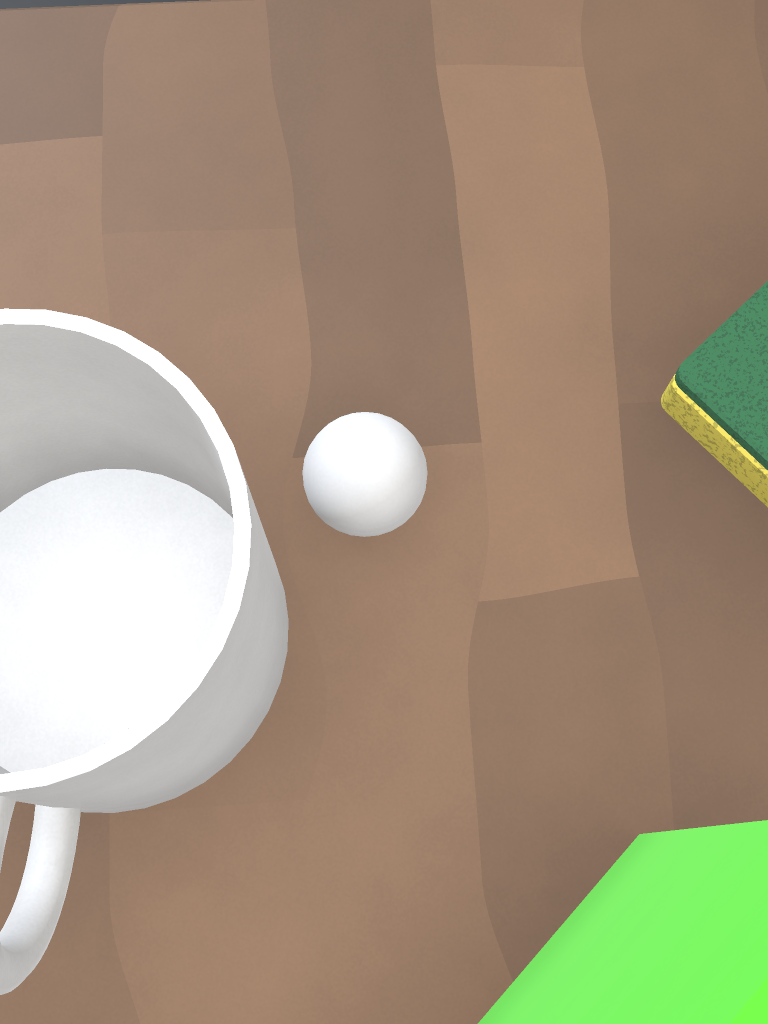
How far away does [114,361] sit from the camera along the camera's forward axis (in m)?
0.26

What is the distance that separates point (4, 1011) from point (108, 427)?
0.444 feet

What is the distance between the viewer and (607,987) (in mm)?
222

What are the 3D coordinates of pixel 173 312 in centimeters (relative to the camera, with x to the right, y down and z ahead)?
(-5.5, -5.2, 35.5)

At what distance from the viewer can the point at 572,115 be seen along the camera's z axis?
14.56 inches

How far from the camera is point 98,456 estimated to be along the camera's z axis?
331mm

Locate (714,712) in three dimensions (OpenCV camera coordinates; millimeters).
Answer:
(80, 48, 330)

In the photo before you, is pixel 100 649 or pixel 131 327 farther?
pixel 131 327

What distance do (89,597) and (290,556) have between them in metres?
0.05

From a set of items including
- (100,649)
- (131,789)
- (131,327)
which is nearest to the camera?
(131,789)

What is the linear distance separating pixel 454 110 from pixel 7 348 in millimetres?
162

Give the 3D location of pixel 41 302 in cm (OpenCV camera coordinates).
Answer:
(-8.9, -5.4, 35.6)

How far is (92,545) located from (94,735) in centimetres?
4.6

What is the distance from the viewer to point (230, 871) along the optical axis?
1.053 ft

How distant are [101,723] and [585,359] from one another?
15.1 centimetres

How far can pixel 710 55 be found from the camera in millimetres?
374

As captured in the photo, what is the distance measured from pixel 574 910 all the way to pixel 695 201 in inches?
7.27

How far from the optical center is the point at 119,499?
33.9 cm

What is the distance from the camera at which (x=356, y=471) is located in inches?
12.37

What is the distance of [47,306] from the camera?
356mm

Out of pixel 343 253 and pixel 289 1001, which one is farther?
pixel 343 253

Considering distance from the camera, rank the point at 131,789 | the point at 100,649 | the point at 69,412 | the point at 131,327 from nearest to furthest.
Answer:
the point at 131,789, the point at 69,412, the point at 100,649, the point at 131,327
